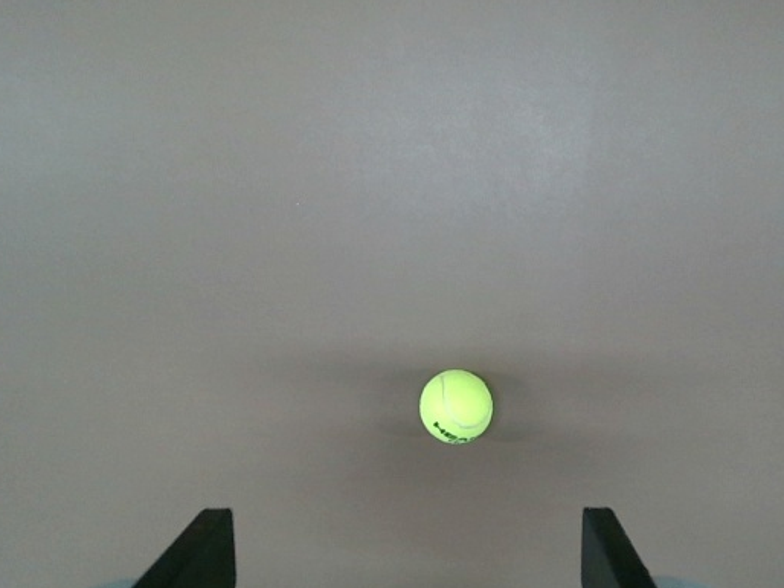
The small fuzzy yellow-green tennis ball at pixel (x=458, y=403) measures 6.3 cm across.
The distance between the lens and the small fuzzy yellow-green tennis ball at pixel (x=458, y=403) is 50.5 cm.
